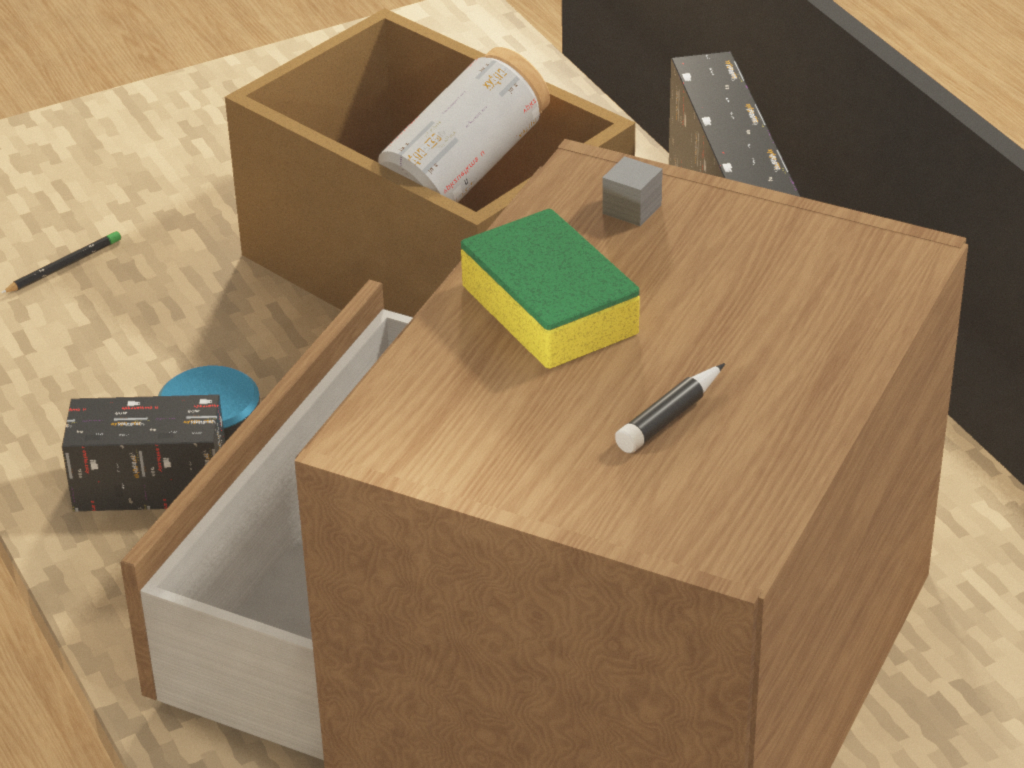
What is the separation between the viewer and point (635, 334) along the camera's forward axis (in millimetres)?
1619

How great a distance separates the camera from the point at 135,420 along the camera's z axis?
1947mm

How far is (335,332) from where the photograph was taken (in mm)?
1902

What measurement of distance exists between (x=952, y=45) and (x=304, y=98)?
7.304 feet

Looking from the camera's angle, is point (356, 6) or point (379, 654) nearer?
point (379, 654)

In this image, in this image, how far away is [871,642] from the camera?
1.754 meters

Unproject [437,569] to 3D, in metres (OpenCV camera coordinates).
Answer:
(-0.047, 0.116, 1.528)

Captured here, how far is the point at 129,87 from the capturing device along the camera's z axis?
8.105 feet

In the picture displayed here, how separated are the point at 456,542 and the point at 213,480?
1.070 ft

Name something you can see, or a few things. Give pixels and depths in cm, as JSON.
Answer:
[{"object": "marker", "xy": [665, 410], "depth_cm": 153.7}, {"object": "jar", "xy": [470, 124], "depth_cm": 203.6}]

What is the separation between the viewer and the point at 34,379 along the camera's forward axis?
2.102 m

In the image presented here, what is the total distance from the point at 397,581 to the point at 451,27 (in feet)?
3.661

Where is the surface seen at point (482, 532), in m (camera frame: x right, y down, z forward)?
(-0.018, 0.090, 1.489)

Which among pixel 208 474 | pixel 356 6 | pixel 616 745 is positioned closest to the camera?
pixel 616 745

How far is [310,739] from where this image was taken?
1729 millimetres

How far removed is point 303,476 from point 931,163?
0.813 meters

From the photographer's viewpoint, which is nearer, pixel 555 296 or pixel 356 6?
pixel 555 296

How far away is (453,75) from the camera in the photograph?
2206mm
